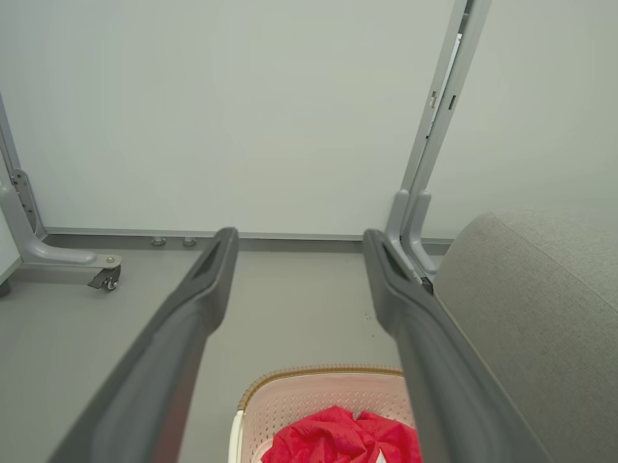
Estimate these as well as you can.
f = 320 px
### Which one is farther, camera-wise: point <595, 107> or point <20, 74>?
point <595, 107>

### Which one is farther, camera-wise: point <11, 245> or point <39, 237>?
point <39, 237>

### Which one is farther, camera-wise: point <205, 202> or point <270, 400>?
point <205, 202>

### depth of point <176, 179>
Use cm.
75.5 centimeters

### In the actual world, point <20, 74> is how far from point <176, 179> in cm?
36.6 centimeters

